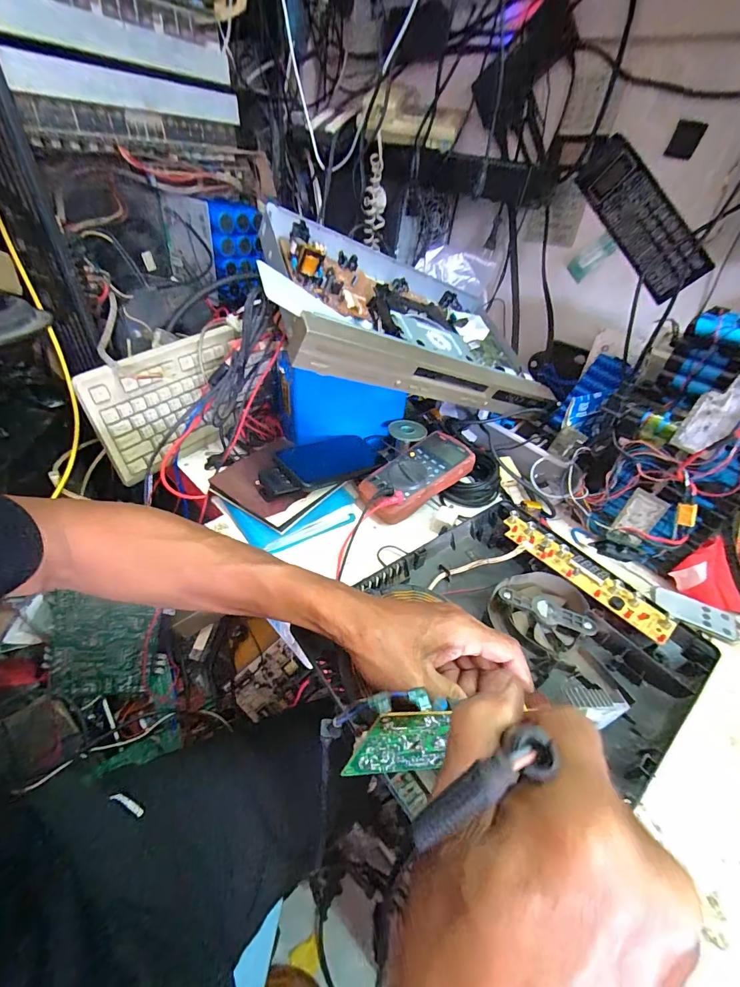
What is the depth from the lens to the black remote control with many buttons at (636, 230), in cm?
56.3
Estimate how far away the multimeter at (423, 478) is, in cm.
56.3
